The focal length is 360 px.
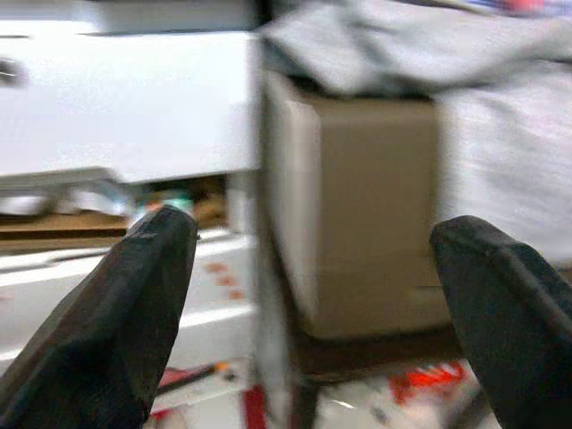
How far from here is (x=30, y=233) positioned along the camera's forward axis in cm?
44.8

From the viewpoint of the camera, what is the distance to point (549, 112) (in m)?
0.265

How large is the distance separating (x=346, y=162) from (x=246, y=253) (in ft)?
1.069

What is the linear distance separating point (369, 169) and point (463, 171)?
0.072 m

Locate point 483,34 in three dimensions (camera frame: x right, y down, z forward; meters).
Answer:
(0.155, -0.139, 0.280)

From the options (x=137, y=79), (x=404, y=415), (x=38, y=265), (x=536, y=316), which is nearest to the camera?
(x=536, y=316)

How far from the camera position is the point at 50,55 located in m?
0.314

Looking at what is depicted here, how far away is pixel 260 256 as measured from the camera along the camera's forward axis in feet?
1.872

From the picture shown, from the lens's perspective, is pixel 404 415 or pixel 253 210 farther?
pixel 404 415

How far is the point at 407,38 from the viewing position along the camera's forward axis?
265 mm

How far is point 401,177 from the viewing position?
0.276 m

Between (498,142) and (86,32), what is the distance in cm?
35.9

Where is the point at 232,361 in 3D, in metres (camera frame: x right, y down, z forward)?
(-0.114, 0.324, 0.787)

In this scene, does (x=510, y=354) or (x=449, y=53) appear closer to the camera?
(x=510, y=354)

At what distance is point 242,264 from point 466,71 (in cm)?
41.1

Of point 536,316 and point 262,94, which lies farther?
point 262,94

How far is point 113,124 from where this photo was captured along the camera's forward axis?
36.6 centimetres

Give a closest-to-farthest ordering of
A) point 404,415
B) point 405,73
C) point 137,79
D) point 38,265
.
point 405,73 → point 137,79 → point 38,265 → point 404,415

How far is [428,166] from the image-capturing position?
0.904ft

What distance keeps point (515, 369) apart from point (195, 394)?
2.794 ft

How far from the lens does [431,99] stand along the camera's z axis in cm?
27.7

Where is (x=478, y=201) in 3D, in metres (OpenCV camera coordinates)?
(0.147, -0.009, 0.274)

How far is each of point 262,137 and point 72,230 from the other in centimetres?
26.5
